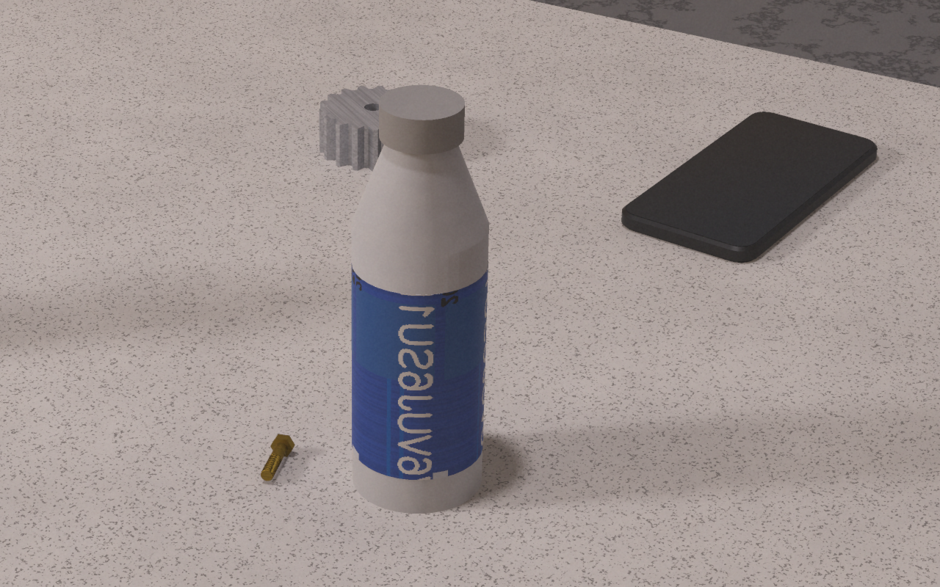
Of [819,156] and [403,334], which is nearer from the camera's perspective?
[403,334]

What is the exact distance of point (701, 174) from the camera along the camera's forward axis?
42.82 inches

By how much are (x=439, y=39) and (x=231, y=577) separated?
0.51m

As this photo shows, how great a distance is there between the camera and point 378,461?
84.1cm

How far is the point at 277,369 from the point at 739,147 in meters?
0.29

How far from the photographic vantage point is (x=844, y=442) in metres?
0.90

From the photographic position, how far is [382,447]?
0.84 metres

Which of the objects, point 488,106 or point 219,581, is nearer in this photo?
point 219,581

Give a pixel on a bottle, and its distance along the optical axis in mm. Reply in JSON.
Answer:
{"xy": [418, 311], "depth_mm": 805}

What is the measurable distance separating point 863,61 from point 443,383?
2.37 meters

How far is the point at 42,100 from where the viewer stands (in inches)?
45.90

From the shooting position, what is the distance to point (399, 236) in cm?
79.5

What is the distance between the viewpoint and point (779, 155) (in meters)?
1.11

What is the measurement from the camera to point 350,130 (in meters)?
1.10

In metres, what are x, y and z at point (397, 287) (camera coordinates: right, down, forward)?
(-0.025, -0.002, 0.802)

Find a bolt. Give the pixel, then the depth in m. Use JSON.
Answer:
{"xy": [277, 456], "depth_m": 0.868}

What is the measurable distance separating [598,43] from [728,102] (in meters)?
0.10

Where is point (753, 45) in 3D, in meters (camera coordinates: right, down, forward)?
(0.390, -0.342, 3.140)

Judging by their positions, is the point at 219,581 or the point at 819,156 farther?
the point at 819,156
